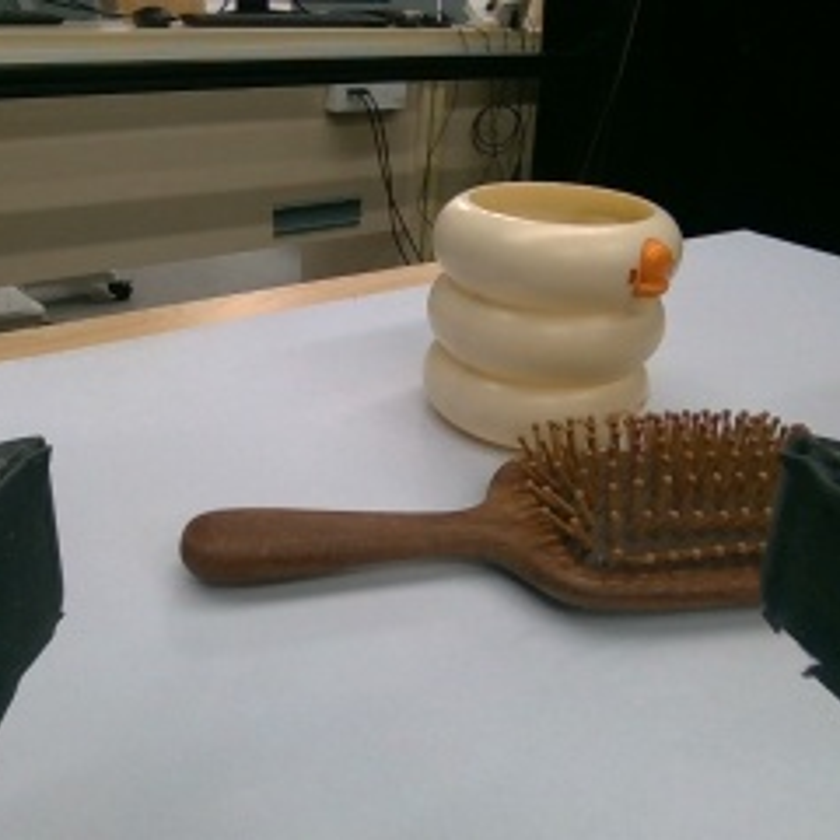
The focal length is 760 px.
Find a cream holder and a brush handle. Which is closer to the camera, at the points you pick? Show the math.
Cream holder: pixel (558, 253), depth: about 28.2 cm
Brush handle: pixel (250, 544), depth: about 24.1 cm
Comparison: 24.1 < 28.2
Closer to the camera: brush handle
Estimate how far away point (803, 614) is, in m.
0.083
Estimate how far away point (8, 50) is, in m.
1.171
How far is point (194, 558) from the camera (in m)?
0.241
